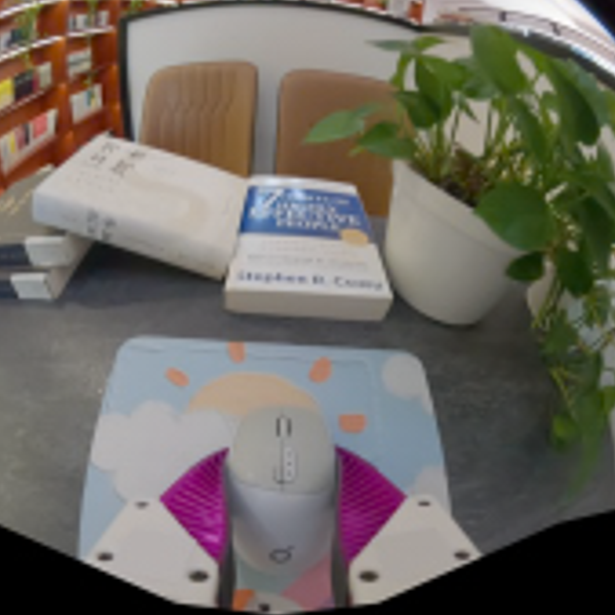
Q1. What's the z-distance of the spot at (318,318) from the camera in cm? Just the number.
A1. 27.9

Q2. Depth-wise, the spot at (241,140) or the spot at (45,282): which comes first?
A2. spot at (45,282)

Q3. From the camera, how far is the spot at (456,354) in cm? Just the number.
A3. 27.4

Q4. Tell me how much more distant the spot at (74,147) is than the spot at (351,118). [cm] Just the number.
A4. 146.3

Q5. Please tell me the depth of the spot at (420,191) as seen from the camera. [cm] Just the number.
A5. 21.8

